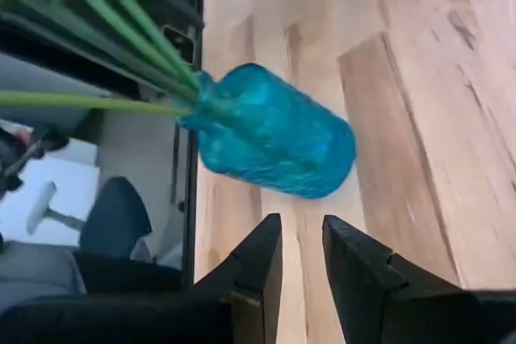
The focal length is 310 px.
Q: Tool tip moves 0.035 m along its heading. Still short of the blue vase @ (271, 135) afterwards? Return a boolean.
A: true
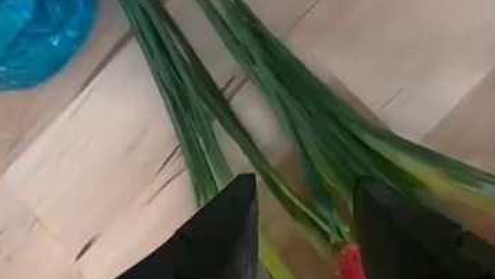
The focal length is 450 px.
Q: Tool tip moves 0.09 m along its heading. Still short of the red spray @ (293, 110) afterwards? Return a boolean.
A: false
